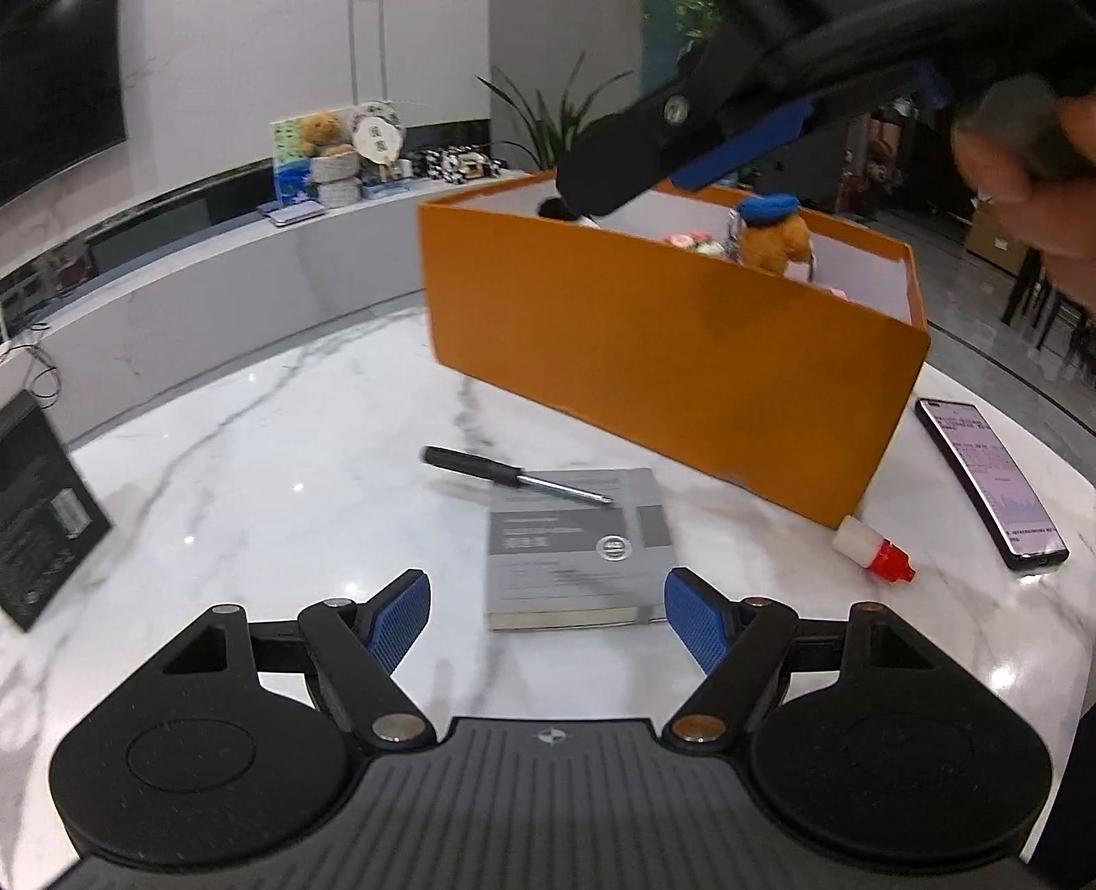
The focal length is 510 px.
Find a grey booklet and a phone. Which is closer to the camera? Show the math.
Grey booklet: pixel (565, 563), depth ~ 20.8 cm
Phone: pixel (287, 214), depth ~ 118.6 cm
Comparison: 20.8 < 118.6
Answer: grey booklet
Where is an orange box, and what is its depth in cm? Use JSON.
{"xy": [774, 384], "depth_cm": 21.9}
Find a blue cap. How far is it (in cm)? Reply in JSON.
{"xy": [774, 208], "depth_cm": 29.9}
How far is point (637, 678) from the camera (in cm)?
18.4
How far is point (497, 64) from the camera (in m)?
1.395
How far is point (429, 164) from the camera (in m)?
1.456
